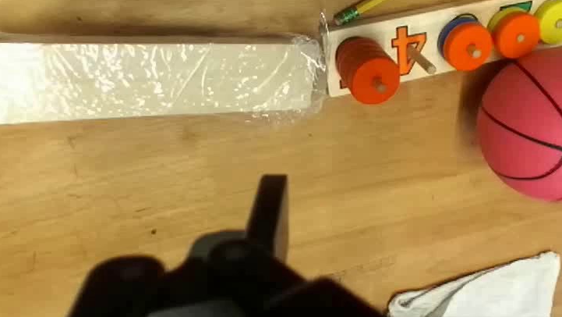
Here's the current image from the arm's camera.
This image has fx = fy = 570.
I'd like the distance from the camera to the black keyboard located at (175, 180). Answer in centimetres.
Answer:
I can't see the black keyboard here.
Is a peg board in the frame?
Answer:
yes
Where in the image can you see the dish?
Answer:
The camera can't see the dish from here.
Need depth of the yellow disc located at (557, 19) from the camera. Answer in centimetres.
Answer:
42.4 cm
